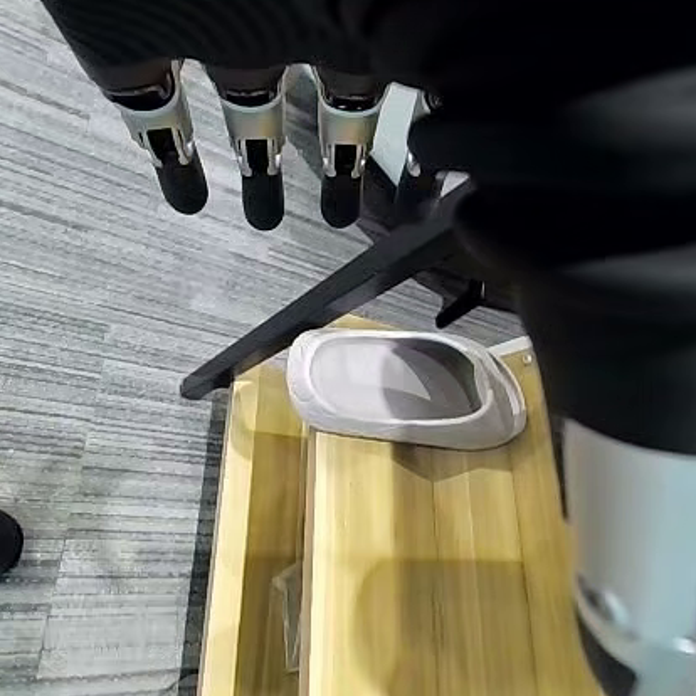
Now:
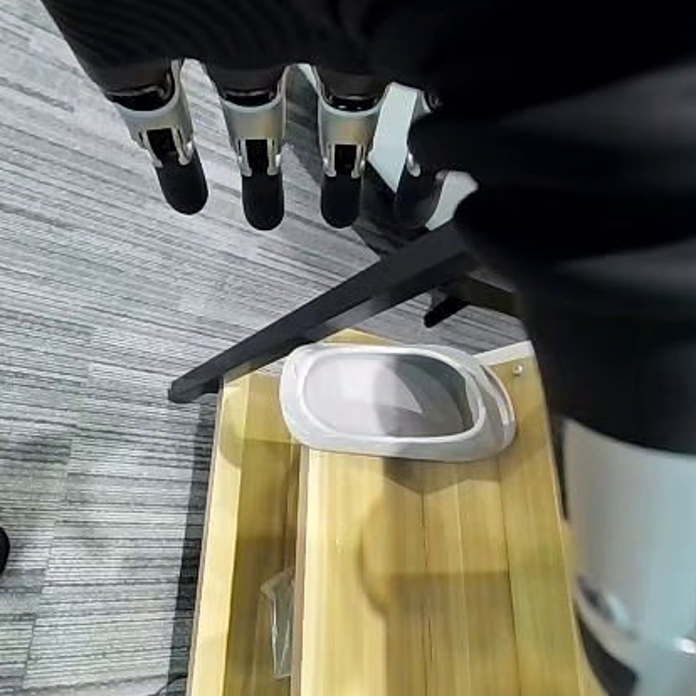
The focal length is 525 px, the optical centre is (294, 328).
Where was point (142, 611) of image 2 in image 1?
[154, 604]
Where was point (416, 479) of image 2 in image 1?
[425, 466]
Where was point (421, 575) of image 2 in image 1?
[431, 561]
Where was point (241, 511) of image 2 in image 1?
[252, 505]
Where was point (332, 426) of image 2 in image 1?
[338, 407]
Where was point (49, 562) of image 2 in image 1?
[63, 553]
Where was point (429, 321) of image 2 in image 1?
[441, 322]
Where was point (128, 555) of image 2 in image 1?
[141, 549]
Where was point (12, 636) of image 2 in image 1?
[26, 626]
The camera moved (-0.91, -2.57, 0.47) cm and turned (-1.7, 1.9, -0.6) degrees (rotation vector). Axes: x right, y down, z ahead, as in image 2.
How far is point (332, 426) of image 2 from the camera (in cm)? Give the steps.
Match in image 1: (338, 407)
Lens distortion: small
With the camera's turn undone = (338, 407) rotated by (1.7, -1.9, 0.6) degrees = (320, 391)
Parallax in y = 391 - 426 = -35 px
Pixels from centre = 391 - 328 = 63 px
Depth = (focal length × move down - pixels from centre × move ahead) / parallax = (525 × (-2.57) - 63 × 0.47) / (-35) = (-1349.25 - 29.61) / (-35) = -1378.86 / (-35) = 39.4 cm
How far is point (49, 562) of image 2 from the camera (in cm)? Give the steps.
Match in image 1: (63, 553)
Lens distortion: small
With the camera's turn undone = (63, 553) rotated by (1.7, -1.9, 0.6) degrees = (43, 536)
Parallax in y = 536 - 562 = -26 px
Pixels from centre = 536 - 328 = 208 px
Depth = (focal length × move down - pixels from centre × move ahead) / parallax = (525 × (-2.57) - 208 × 0.47) / (-26) = (-1349.25 - 97.76) / (-26) = -1447.01 / (-26) = 55.7 cm
